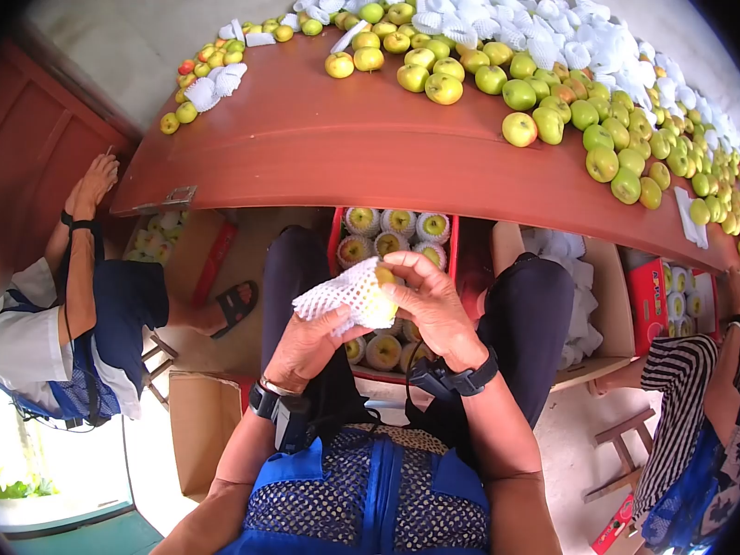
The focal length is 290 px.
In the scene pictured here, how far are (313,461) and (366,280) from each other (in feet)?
0.645

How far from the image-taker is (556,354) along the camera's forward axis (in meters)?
0.292

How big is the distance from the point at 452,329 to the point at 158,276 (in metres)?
0.659

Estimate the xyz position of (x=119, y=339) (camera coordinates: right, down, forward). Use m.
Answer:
(-0.605, 0.144, 0.475)

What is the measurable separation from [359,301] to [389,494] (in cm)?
19.3

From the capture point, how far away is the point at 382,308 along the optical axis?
304 mm

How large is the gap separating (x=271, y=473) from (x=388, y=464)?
0.122 m

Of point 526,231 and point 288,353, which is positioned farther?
point 526,231

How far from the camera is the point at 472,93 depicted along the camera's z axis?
46.5 centimetres

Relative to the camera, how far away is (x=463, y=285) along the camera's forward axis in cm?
73.3

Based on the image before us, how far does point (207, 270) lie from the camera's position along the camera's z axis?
81.5 cm

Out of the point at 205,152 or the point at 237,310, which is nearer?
the point at 205,152

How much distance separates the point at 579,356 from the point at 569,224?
0.385m

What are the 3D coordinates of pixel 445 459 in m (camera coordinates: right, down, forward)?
(0.079, 0.186, 0.242)

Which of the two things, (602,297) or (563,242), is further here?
(563,242)

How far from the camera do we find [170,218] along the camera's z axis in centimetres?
69.3

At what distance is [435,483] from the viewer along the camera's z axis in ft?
0.696

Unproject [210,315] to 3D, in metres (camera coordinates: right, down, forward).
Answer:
(-0.503, 0.118, 0.797)

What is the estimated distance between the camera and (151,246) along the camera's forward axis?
0.680 meters

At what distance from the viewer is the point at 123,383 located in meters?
0.485

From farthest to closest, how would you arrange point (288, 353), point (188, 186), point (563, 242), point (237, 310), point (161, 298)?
point (237, 310)
point (563, 242)
point (161, 298)
point (188, 186)
point (288, 353)

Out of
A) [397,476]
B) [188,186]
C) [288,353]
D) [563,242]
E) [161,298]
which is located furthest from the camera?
[563,242]

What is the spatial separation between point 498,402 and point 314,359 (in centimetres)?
21.3
